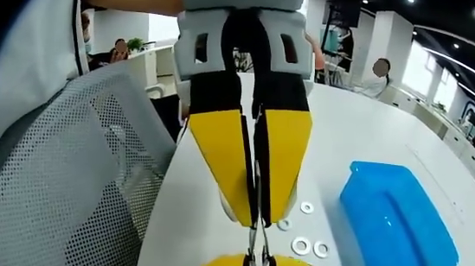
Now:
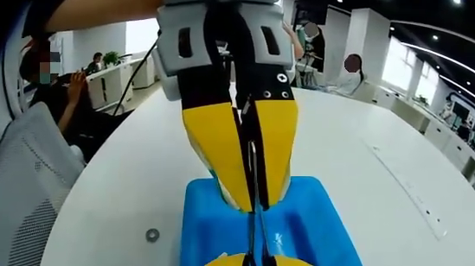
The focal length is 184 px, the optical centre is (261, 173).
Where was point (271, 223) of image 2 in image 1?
[379, 197]
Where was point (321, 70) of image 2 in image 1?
[348, 70]
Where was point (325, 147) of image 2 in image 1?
[387, 147]
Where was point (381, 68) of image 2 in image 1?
[403, 72]
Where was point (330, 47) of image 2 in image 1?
[357, 49]
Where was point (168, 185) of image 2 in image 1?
hidden
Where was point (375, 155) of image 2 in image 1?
[417, 156]
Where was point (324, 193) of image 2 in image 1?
[414, 177]
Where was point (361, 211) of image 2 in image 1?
hidden
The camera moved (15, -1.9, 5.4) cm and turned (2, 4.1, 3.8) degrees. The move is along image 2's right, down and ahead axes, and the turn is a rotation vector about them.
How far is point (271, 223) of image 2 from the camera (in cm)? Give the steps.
In image 1: (379, 197)
Lens distortion: too large to triangulate
Estimated depth ~ 18.8 cm
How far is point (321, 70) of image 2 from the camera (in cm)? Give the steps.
In image 1: (348, 70)
Lens distortion: too large to triangulate
Estimated depth ~ 221.3 cm
